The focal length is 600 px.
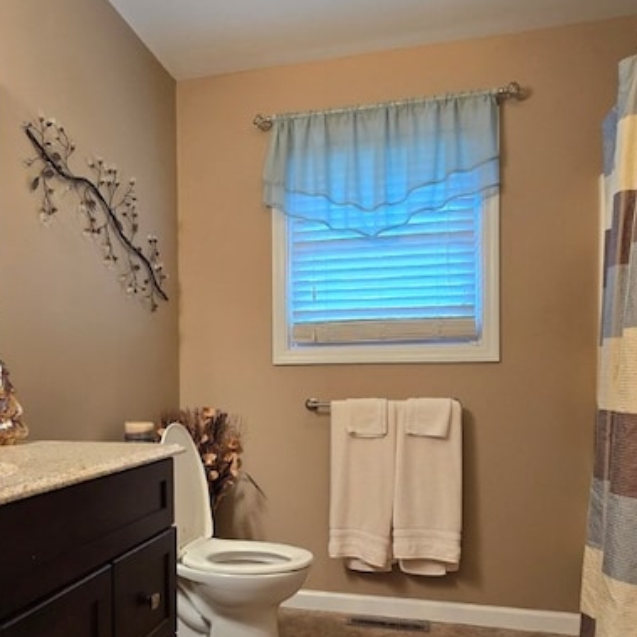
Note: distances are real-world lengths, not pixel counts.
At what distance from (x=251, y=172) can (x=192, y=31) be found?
58 centimetres

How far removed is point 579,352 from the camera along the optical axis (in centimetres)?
246

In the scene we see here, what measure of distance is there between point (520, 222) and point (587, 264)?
30 centimetres

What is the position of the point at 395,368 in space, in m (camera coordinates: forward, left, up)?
(2.56, -0.31, -0.22)

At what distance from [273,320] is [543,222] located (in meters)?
1.14

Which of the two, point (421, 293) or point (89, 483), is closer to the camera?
point (89, 483)

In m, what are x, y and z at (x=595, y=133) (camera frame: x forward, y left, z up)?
(2.54, -1.04, 0.69)

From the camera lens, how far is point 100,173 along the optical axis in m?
2.07

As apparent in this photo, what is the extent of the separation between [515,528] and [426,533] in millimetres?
365

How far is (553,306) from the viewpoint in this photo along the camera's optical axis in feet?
8.17

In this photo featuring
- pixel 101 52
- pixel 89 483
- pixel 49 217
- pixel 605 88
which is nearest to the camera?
pixel 89 483

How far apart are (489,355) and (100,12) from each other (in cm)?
191

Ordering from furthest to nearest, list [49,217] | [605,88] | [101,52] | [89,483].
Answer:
1. [605,88]
2. [101,52]
3. [49,217]
4. [89,483]

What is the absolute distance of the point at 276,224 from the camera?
269 centimetres

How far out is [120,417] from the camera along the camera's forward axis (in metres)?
2.11

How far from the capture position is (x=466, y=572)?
244 cm

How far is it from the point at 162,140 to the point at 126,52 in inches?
14.5

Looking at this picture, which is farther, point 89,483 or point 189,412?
point 189,412

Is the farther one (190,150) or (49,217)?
(190,150)

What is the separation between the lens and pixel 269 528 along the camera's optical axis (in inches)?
101

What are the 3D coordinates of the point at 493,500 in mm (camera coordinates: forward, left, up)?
(2457, -700, -742)

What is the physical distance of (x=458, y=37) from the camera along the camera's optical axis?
104 inches

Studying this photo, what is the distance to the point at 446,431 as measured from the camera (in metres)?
2.41
